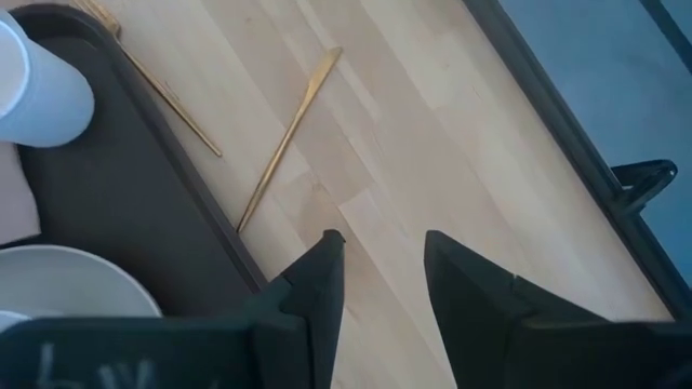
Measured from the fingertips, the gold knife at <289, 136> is 26.4 centimetres away.
